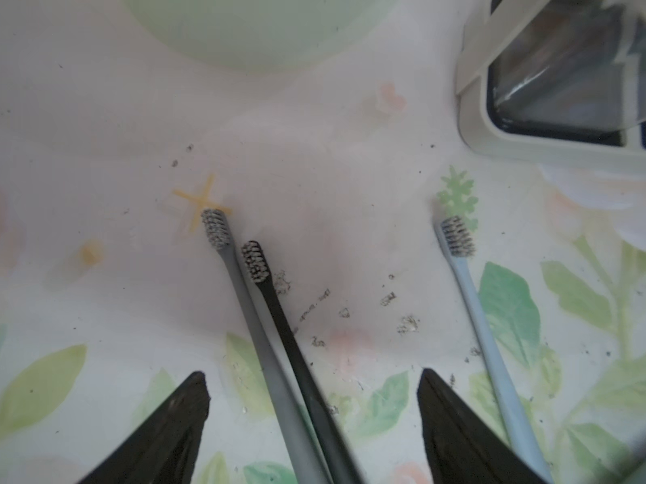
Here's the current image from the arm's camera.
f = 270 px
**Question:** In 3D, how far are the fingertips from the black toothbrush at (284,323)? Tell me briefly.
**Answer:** roughly 4.9 cm

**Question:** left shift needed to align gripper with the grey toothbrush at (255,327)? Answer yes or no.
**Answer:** Yes

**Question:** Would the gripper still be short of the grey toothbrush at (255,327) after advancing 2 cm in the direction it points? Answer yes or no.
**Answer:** Yes

